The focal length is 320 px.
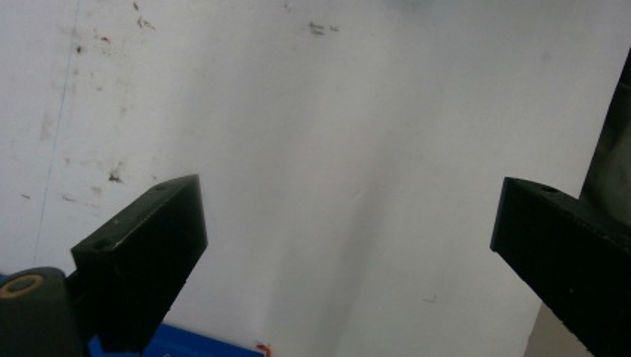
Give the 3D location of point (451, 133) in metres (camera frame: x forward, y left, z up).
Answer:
(0.178, -0.075, 0.025)

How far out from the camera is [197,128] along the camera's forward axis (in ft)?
0.606

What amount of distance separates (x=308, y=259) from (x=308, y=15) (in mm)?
137

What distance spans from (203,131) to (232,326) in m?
0.117

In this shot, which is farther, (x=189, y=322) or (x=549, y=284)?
(x=189, y=322)

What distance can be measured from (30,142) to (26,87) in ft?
0.106

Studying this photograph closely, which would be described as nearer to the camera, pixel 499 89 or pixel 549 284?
pixel 549 284

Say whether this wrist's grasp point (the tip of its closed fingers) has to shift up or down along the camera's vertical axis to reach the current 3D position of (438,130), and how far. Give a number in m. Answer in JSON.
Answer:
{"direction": "up", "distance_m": 0.034}

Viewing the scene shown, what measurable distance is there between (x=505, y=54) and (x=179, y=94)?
181 mm

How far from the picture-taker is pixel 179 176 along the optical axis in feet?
0.615

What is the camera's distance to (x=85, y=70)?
0.186m

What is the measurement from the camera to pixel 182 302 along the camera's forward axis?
0.634 ft

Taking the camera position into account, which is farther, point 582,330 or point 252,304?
point 252,304

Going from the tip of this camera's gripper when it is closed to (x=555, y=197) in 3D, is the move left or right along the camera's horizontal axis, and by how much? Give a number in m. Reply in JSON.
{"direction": "right", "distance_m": 0.047}

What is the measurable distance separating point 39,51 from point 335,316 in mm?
232

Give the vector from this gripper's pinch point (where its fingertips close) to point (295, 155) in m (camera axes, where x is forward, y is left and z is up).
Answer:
(0.070, 0.021, 0.021)

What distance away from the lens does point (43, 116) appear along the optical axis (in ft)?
0.621

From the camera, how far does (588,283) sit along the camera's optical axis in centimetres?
6.3

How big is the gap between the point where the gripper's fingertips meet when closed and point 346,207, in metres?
0.071

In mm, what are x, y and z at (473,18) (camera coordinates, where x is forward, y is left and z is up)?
(172, -85, 86)

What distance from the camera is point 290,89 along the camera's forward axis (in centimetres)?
18.0

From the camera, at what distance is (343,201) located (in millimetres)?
184

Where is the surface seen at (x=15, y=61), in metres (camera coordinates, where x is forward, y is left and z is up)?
(0.188, 0.175, 0.068)

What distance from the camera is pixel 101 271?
0.061m

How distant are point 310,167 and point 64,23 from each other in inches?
6.45
